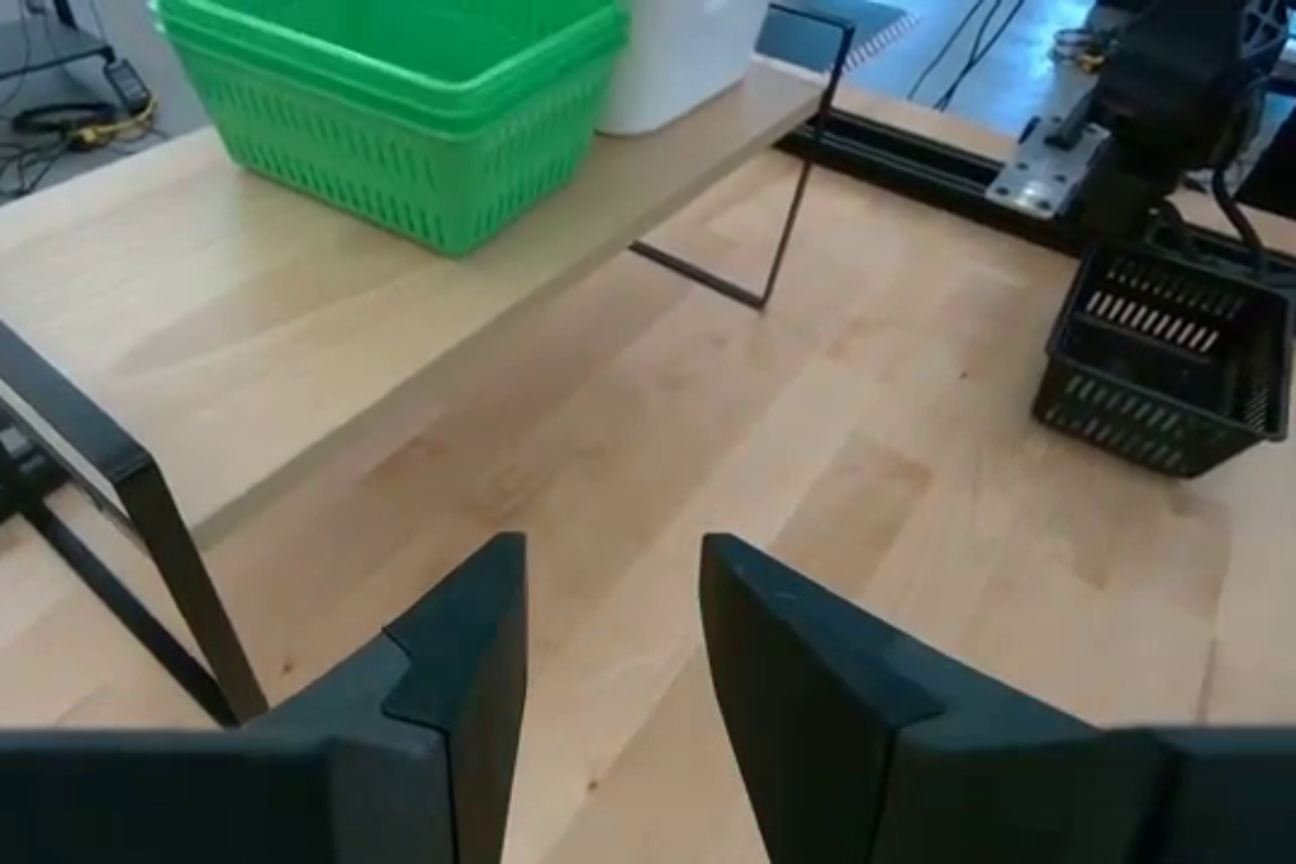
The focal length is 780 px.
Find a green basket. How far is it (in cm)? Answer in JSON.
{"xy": [409, 107], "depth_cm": 24.8}
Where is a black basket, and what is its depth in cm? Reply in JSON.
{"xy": [1207, 317], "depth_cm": 50.7}
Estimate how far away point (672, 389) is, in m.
0.473
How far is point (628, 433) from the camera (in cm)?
44.7
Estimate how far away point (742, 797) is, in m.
0.309
